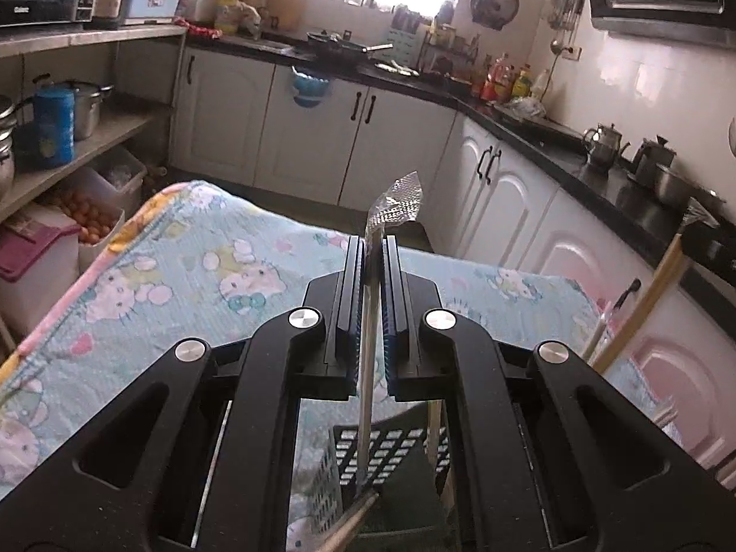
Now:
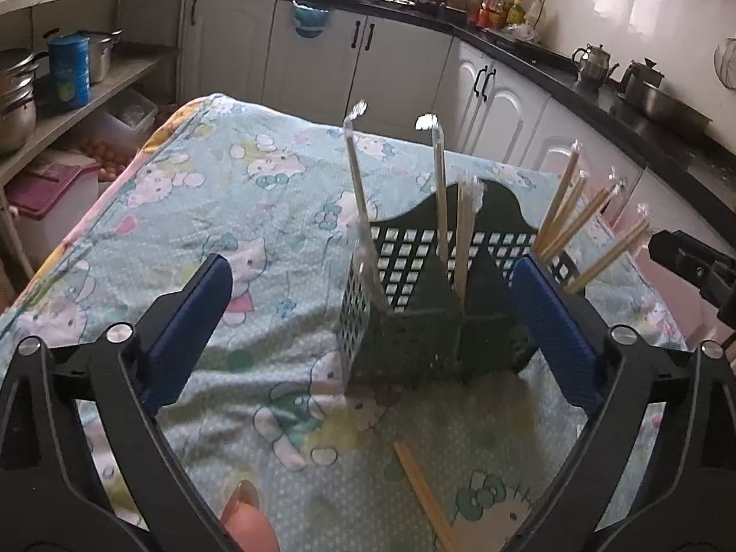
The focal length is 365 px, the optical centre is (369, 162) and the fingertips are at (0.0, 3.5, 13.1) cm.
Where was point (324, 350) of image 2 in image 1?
[294, 516]
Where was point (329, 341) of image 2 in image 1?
[300, 506]
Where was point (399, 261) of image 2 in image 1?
[377, 456]
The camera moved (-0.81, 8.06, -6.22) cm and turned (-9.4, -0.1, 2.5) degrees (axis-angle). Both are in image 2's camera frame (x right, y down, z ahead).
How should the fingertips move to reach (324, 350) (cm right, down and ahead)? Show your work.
In image 1: (294, 516)
Lens distortion: too large to triangulate
Depth ≈ 27.5 cm
Right of the camera ≈ -3.8 cm
Down from the camera ≈ 15.8 cm
Offset = (right, down, depth) - fingertips = (-3.8, 15.8, 27.5) - (0.0, 3.5, 13.1) = (-3.8, 12.3, 14.4) cm
Is that point where the fingertips would close? no
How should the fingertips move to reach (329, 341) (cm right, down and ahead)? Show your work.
In image 1: (300, 506)
Lens distortion: too large to triangulate
Depth ≈ 28.5 cm
Right of the camera ≈ -3.5 cm
Down from the camera ≈ 15.4 cm
Offset = (right, down, depth) - fingertips = (-3.5, 15.4, 28.5) - (0.0, 3.5, 13.1) = (-3.5, 11.9, 15.4) cm
Is that point where the fingertips would close? no
